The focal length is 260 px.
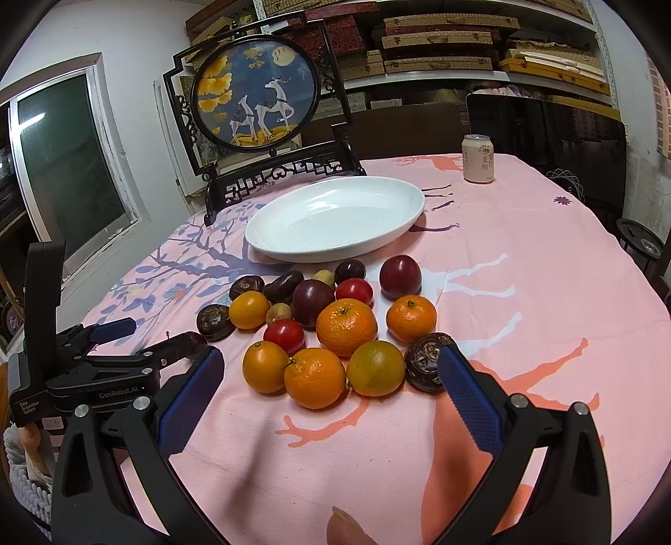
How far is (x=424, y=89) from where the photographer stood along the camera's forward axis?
982 mm

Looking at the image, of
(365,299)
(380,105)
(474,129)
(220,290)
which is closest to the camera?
(365,299)

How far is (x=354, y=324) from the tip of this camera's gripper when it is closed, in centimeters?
5.1

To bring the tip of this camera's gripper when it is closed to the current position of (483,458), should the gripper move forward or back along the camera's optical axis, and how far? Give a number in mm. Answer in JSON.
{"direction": "back", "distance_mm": 30}

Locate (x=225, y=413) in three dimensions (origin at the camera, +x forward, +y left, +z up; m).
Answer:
(0.160, 0.079, -0.104)

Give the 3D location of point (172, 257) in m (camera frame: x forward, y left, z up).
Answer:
(0.460, 0.331, 0.033)

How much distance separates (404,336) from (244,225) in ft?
1.29

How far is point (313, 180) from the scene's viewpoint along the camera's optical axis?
0.62 meters

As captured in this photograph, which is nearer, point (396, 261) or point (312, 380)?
point (312, 380)

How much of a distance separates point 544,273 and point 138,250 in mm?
1561

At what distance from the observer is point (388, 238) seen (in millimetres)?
268

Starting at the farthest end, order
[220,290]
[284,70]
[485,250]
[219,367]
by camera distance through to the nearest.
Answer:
[284,70]
[220,290]
[485,250]
[219,367]

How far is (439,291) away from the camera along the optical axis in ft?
0.72

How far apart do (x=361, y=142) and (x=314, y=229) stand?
1.00 m

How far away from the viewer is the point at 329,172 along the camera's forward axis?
2.004 ft

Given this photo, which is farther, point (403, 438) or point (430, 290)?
point (430, 290)

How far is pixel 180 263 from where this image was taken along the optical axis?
0.42m

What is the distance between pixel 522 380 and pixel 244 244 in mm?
398

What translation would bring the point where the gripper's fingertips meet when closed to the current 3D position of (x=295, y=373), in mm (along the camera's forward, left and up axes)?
(21, 24, -25)

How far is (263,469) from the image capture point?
12.3cm

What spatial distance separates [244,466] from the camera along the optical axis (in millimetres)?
126

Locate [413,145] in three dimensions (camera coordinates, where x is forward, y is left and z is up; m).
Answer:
(1.084, -0.387, 0.614)

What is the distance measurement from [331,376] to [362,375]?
1.9 centimetres

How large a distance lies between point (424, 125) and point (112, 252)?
167.4cm

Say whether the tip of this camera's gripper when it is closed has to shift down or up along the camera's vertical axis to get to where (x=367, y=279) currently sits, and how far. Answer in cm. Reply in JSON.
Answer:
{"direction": "up", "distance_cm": 3.1}

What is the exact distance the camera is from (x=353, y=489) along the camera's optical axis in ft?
0.35

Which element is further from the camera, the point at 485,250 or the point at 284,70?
the point at 284,70
